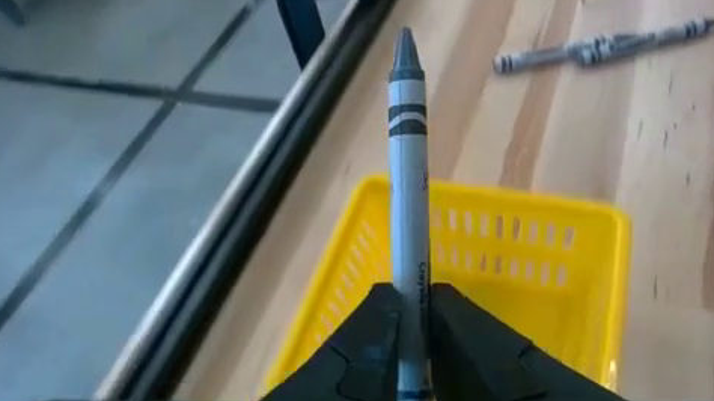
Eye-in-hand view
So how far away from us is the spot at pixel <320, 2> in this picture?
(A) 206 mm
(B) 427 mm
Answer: (B)
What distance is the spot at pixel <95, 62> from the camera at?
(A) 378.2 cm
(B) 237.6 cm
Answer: (B)
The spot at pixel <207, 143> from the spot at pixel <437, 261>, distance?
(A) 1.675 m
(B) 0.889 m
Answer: (A)
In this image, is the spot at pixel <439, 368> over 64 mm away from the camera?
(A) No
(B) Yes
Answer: (B)
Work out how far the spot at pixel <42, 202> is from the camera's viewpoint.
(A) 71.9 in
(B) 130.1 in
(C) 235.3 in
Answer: (A)
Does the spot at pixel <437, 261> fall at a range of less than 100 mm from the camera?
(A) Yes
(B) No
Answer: (B)
